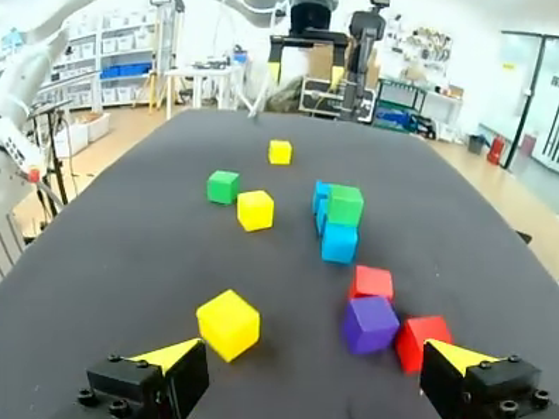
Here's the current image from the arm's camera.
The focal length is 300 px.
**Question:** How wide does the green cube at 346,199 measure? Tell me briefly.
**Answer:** The green cube at 346,199 measures 3.2 cm across.

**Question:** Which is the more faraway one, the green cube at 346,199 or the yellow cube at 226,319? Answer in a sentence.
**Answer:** Of the green cube at 346,199 and the yellow cube at 226,319, the one farther from the camera is the green cube.

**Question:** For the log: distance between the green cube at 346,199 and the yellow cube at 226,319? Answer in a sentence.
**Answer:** Measured point to point, the green cube at 346,199 and the yellow cube at 226,319 are 15.7 cm apart.

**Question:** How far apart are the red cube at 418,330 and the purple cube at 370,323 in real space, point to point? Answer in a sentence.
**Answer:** Taking depth into account, the red cube at 418,330 and the purple cube at 370,323 are 3.6 cm apart.

